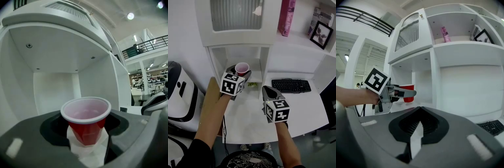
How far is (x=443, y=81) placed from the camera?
0.395 m

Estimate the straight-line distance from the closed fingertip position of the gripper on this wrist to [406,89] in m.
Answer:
0.089

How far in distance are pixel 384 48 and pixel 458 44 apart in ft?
6.676

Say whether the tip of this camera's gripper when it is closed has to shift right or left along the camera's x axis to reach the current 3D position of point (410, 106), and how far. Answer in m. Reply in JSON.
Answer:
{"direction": "left", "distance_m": 0.047}

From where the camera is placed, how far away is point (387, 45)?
3.879ft

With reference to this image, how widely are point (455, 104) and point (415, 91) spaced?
0.372m

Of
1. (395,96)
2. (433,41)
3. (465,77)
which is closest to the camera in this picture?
(395,96)

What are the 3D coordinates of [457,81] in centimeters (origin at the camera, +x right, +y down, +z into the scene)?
(30.0, -1.9, 33.8)

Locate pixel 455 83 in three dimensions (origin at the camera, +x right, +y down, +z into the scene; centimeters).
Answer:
(28.6, 0.0, 34.6)

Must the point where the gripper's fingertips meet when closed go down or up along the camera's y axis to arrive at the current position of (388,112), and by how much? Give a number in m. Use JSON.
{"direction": "down", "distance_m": 0.056}

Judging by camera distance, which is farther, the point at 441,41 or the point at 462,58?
the point at 441,41

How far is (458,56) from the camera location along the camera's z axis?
0.202m

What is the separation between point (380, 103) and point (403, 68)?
283mm

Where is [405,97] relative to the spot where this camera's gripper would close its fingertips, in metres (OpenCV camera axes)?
(-0.059, 0.010, 0.101)

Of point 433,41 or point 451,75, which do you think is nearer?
point 433,41

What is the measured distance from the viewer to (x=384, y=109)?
14.8 cm

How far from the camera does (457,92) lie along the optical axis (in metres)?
0.337

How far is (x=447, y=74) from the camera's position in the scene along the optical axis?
378 mm

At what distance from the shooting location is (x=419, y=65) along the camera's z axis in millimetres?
309

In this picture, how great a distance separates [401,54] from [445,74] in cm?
35.8

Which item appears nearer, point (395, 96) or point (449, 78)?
point (395, 96)

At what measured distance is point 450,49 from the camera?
164 millimetres

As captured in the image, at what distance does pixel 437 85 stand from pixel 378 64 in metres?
3.552

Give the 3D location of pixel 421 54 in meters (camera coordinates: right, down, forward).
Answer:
(0.006, -0.125, 0.190)

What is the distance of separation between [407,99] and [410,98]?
0.038 ft

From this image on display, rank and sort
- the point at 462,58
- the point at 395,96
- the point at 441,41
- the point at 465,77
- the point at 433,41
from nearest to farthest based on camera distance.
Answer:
the point at 395,96 → the point at 433,41 → the point at 462,58 → the point at 465,77 → the point at 441,41

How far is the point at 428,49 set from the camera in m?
0.171
